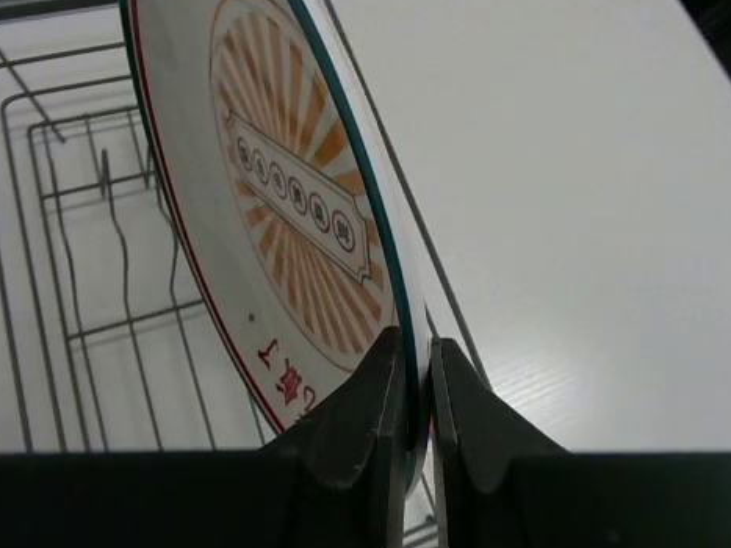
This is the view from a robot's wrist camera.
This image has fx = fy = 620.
From where this photo was taken, how far away is the sunburst plate at [276, 182]? Reply in plain English.
=> That's 194 mm.
How much more distant from the viewpoint is pixel [714, 77] than pixel [503, 232]? Reply in plain English.
=> Estimated 89 mm.
Estimate how far from the lens pixel [212, 57] is. Reply in plain English.
=> Close to 197 mm.
